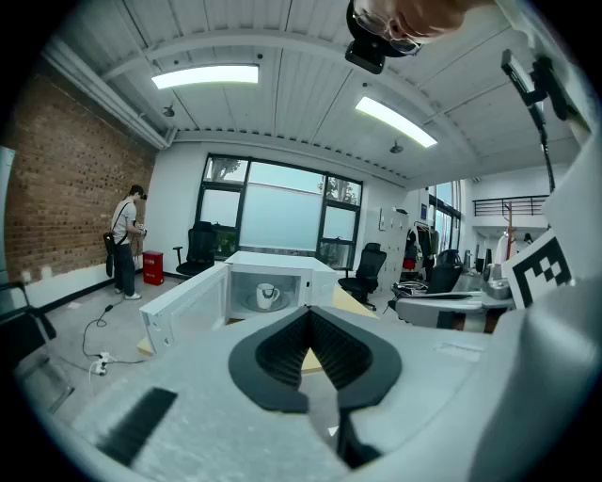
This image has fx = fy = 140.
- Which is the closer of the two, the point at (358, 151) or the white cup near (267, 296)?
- the white cup near (267, 296)
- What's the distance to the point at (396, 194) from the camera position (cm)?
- 314.4 cm
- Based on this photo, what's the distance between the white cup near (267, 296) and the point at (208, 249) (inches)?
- 86.8 in
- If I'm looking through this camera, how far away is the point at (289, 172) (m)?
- 2.874 m
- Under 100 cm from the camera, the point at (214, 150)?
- nope
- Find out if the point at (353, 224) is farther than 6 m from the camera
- nope
